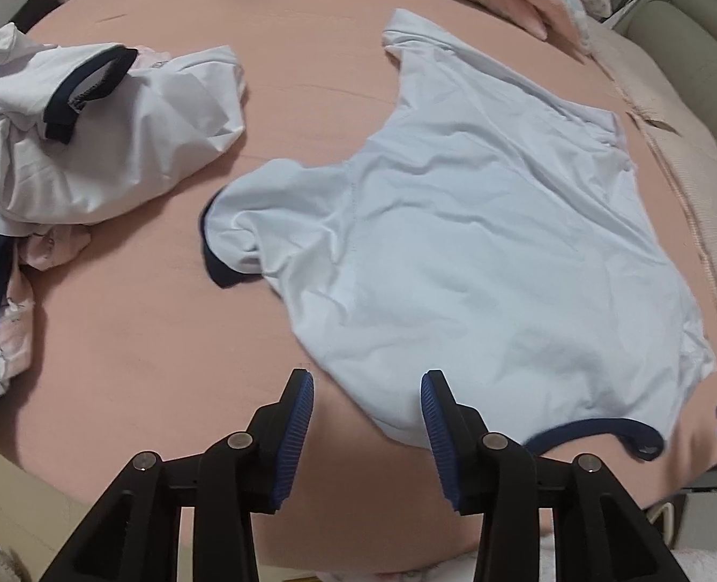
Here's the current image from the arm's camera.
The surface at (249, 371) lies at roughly 0.167 m from the camera.
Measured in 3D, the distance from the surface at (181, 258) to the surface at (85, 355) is 0.090 m.
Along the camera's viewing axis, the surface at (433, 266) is 0.183 m out.
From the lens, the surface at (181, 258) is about 0.182 m away.
